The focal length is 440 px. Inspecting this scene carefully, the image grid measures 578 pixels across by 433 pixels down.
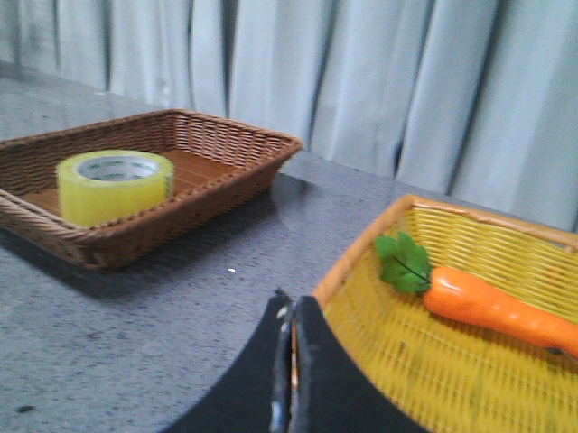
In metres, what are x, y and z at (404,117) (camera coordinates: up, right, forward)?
(0.126, 0.157, 0.625)

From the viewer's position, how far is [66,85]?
999 millimetres

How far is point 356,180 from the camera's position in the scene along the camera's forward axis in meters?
0.650

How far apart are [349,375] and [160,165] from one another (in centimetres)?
42.4

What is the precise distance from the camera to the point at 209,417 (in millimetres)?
66

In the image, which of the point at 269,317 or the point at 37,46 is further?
the point at 37,46

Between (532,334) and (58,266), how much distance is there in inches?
15.43

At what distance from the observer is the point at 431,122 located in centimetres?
60.7

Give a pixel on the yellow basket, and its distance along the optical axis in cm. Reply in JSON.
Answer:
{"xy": [379, 362], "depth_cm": 31.4}

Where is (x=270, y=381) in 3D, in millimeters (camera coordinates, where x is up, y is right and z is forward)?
(-30, -4, 76)

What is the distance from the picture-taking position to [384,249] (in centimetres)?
36.1

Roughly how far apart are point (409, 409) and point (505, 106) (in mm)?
435

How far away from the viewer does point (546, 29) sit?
20.38 inches

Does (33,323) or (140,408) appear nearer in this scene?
(140,408)

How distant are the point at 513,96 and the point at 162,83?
2.093ft

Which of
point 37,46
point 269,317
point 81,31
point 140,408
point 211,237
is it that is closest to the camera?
point 269,317

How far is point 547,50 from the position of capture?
1.708 ft

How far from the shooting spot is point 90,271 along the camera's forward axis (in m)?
0.394
